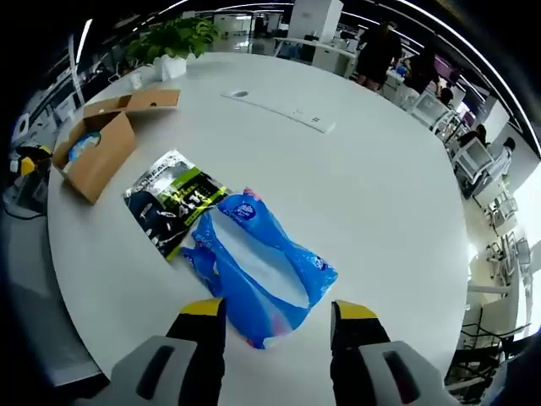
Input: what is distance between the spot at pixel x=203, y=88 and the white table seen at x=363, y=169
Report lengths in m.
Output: ~0.498 m
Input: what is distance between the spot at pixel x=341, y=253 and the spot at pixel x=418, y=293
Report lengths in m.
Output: ~0.145 m
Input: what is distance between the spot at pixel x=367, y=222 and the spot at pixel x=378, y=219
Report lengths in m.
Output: ~0.024 m
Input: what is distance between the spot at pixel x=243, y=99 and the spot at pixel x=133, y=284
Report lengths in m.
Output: ~0.440 m
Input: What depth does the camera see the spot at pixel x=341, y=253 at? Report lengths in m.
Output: Approximately 0.205 m.
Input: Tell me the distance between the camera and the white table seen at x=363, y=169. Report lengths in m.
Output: About 0.286 m from the camera.
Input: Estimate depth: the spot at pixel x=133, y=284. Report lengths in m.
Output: I'd estimate 0.152 m.
